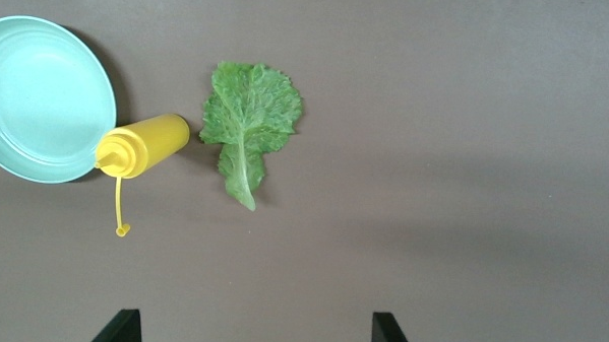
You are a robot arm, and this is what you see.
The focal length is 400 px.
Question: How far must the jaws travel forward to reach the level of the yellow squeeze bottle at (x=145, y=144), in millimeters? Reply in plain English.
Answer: 209 mm from the fingertips.

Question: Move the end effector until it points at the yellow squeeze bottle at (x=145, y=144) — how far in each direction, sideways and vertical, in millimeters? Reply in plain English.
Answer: Slide 117 mm to the left and 67 mm up.

